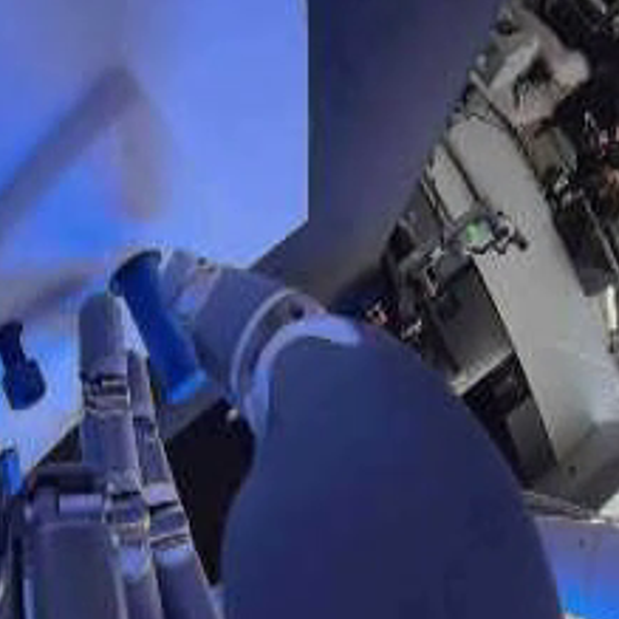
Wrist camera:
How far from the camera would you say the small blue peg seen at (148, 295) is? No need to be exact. 123 mm
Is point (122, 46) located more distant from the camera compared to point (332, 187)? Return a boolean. False
